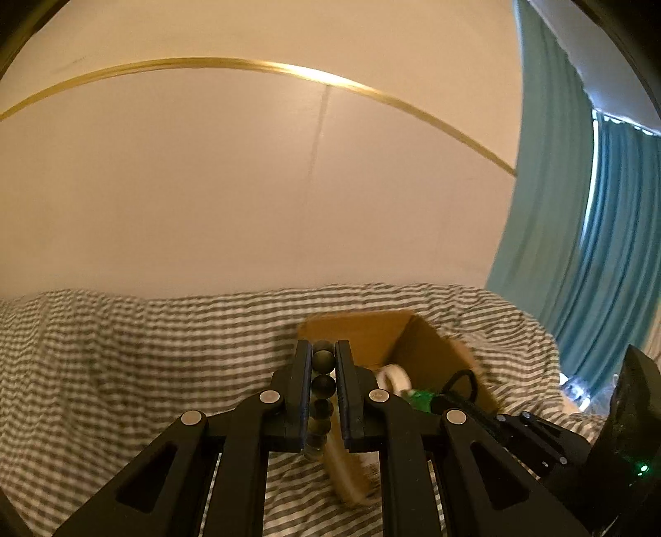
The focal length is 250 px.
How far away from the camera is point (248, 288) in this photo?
1.726 feet

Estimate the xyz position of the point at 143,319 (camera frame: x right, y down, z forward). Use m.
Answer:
(-0.324, 0.069, 0.377)

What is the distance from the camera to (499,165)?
1.954 feet

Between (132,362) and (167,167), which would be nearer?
(132,362)

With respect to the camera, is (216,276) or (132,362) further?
(216,276)

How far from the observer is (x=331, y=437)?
0.257 m

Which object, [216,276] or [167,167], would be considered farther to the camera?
[216,276]

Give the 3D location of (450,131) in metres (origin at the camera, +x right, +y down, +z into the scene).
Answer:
(0.329, -0.384, 0.504)

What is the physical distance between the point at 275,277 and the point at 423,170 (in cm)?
42.9

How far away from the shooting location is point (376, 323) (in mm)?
440

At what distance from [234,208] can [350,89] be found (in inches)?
13.29

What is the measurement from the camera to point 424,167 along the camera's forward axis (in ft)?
1.741

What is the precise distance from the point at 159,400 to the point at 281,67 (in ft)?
2.035

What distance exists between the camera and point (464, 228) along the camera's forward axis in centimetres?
65.6

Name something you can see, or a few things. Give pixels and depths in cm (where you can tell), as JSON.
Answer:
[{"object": "cardboard box", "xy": [417, 343], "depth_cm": 44.5}, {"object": "teal curtain", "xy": [578, 248]}, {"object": "white tape roll", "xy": [393, 376], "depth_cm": 38.8}]

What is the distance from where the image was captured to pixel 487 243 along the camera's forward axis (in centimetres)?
72.3

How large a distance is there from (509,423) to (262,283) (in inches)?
19.50

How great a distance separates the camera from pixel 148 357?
0.344 meters
